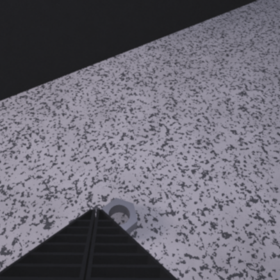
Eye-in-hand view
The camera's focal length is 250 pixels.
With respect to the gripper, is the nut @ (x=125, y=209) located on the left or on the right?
right
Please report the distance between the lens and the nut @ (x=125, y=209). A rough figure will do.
25 cm
